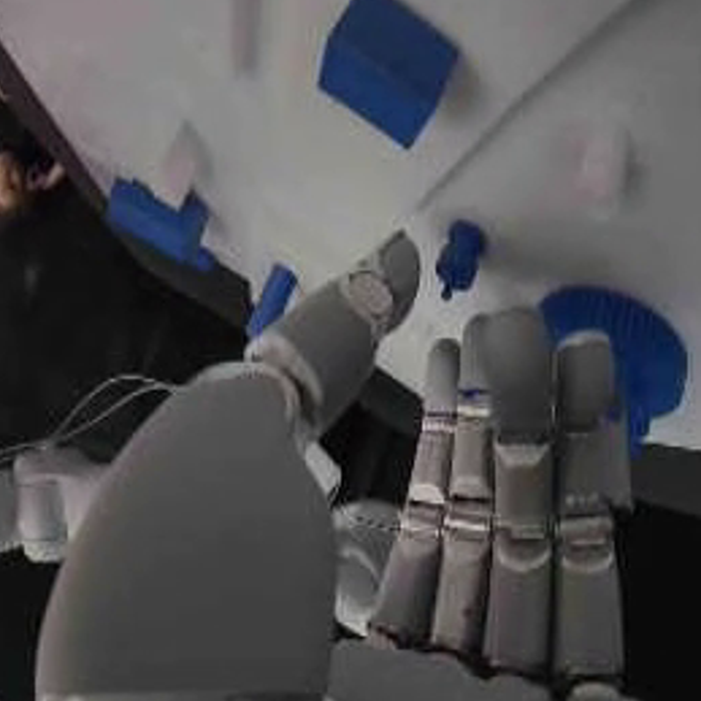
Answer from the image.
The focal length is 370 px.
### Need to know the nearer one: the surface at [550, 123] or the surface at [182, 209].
the surface at [550, 123]

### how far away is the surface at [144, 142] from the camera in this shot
6.2 in

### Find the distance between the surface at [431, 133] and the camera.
3.3 in

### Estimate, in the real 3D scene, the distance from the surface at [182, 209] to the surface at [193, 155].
2.1 in

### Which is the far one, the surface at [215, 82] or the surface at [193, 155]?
the surface at [193, 155]

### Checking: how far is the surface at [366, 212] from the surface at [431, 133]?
2.1 in

